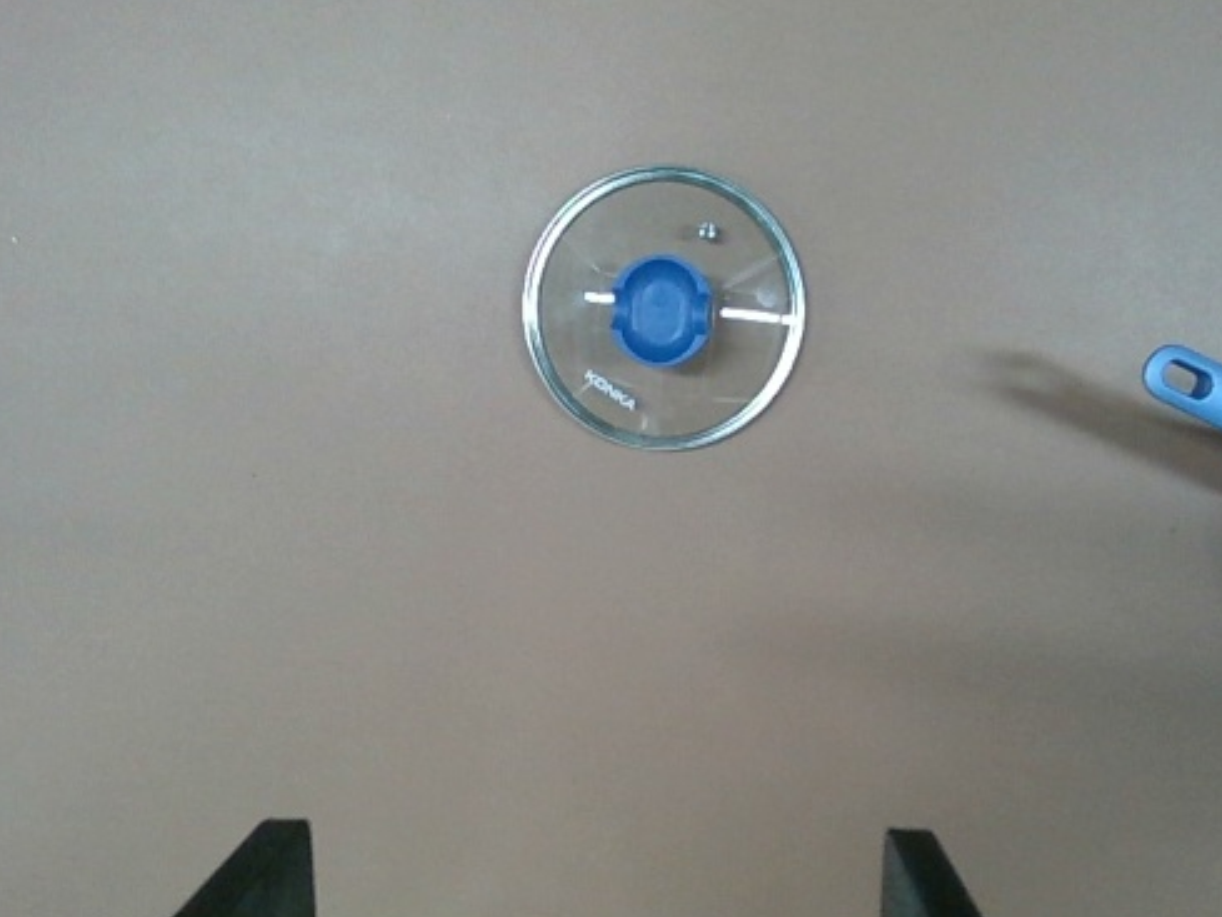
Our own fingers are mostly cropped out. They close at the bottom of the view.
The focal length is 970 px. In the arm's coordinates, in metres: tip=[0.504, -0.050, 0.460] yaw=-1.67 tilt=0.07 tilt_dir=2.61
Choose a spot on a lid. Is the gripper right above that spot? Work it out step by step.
Lid: at (665, 343)
Going straight down, the gripper lands at: (665, 504)
Offset right in the image ≈ 0.004 m
Offset up in the image ≈ 0.100 m
Image right, in the arm's axes = (cos(yaw), sin(yaw)) = (cos(-1.67), sin(-1.67)) = (-0.099, -0.995)
Image up, in the arm's axes = (-sin(yaw), cos(yaw)) = (0.995, -0.099)
Move = offset right × image right + offset up × image up = 0.004 × (-0.099, -0.995) + 0.100 × (0.995, -0.099) = (0.099, -0.014) m
Goal = tip + move = (0.504, -0.050) + (0.099, -0.014) = (0.603, -0.064) m
Distance to move = √(0.099² + (-0.014)²) = 0.100 m
Lined up (within 0.02 m)? 0.100 ≥ 0.02, so no
